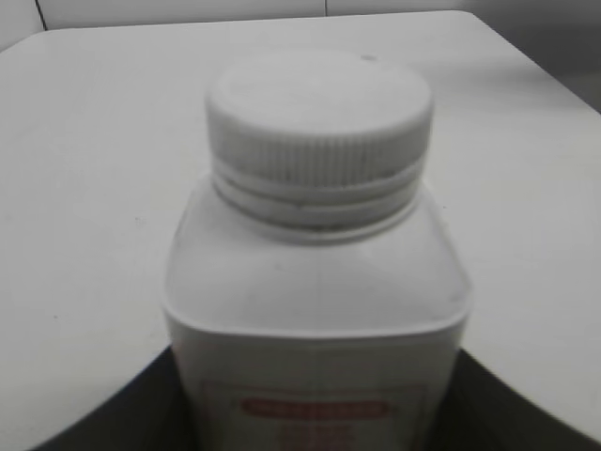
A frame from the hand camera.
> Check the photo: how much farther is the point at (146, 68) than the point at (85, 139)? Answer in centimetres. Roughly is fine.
12
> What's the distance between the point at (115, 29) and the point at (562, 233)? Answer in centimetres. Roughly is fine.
55
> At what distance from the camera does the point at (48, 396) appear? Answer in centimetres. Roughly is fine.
16
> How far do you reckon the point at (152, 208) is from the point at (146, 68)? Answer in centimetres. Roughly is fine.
25
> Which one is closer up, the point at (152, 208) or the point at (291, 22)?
point at (152, 208)
